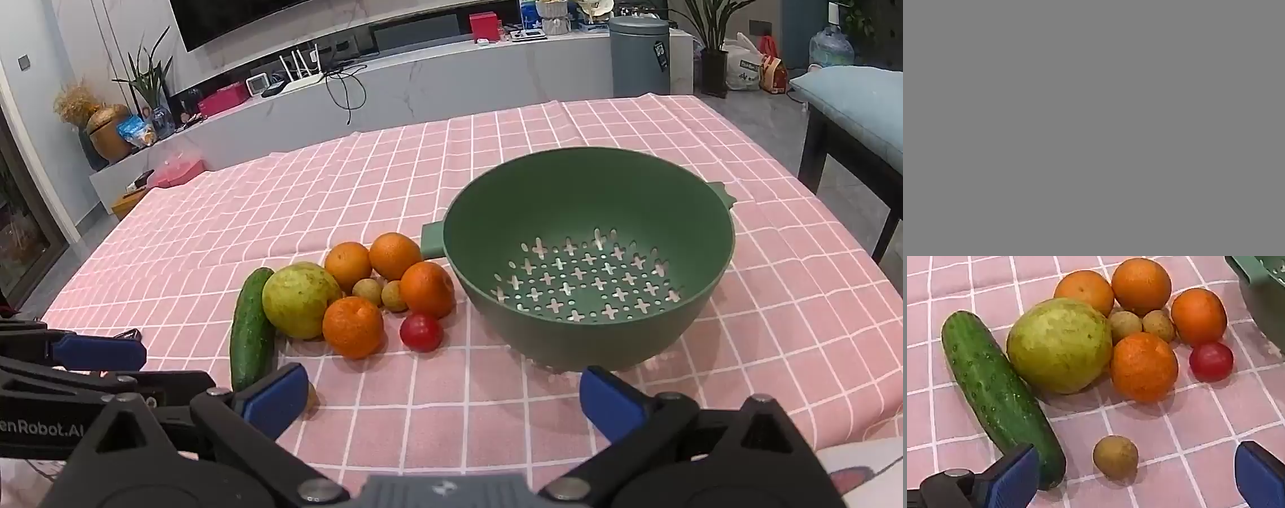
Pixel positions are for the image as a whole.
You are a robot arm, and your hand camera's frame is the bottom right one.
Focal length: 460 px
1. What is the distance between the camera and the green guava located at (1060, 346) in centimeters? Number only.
27.8
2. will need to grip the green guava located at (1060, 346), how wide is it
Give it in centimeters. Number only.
6.4
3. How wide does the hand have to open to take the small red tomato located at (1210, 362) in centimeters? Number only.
3.2
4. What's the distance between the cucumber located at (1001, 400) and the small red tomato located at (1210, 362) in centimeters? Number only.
14.3
